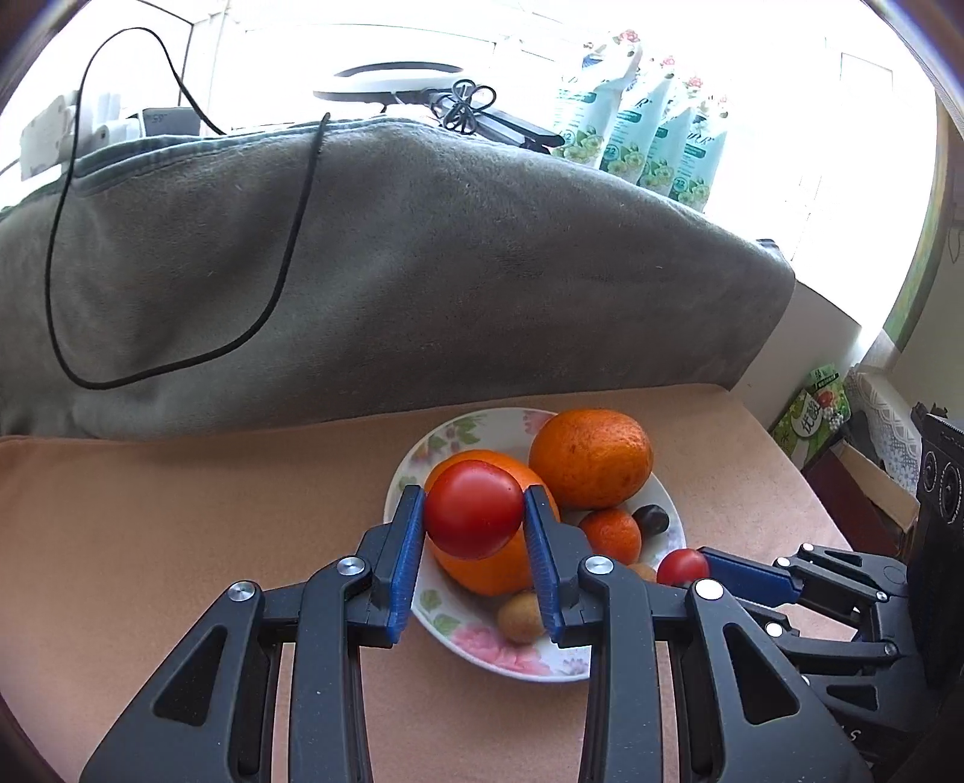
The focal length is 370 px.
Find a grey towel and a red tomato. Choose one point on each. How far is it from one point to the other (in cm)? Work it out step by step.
Grey towel: at (456, 270), depth ≈ 18.4 cm
Red tomato: at (473, 512), depth ≈ 10.5 cm
Gap in the image plane ≈ 10.0 cm
Depth gap = 18.4 − 10.5 = 7.9 cm
Total distance = √(gap in the image plane² + depth gap²) = √(10.0² + 7.9²) = 12.7 cm
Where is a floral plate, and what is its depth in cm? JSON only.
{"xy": [460, 618], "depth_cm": 15.2}
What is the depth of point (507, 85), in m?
0.350
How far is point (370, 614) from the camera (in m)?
0.067
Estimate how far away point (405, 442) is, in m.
0.243
